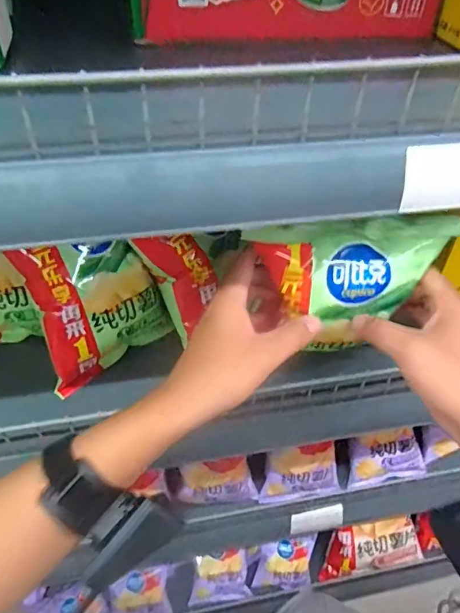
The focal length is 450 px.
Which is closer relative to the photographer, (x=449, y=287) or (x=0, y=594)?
(x=0, y=594)

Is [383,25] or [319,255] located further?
[383,25]

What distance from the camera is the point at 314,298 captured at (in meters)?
0.35

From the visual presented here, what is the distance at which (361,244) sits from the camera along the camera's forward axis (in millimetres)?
347

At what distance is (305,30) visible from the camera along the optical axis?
1.301ft

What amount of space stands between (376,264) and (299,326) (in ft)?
0.26

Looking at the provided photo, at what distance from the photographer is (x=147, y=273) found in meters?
0.49

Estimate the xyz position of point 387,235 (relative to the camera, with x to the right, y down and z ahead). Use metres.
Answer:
(0.121, -0.054, 0.348)

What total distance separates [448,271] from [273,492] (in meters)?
0.40

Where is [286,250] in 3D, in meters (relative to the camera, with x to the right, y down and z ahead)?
(0.043, -0.043, 0.343)

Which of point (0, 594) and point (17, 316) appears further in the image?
point (17, 316)

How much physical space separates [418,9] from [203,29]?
19.2 centimetres

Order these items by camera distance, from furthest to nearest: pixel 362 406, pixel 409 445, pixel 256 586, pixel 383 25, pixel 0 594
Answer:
pixel 256 586, pixel 409 445, pixel 362 406, pixel 383 25, pixel 0 594

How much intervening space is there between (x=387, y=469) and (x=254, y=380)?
1.612 feet

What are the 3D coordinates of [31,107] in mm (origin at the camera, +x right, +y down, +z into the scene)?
(-100, -100, 230)

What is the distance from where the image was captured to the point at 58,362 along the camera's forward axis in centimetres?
48.2

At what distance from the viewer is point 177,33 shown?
0.38 m

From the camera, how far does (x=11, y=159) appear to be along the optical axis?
0.803 feet

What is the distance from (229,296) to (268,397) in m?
0.17

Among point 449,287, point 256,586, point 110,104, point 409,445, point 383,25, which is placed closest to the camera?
point 110,104

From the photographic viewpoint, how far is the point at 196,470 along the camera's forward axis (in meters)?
0.64

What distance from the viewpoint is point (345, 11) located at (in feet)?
1.29

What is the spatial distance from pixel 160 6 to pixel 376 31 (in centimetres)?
19.2
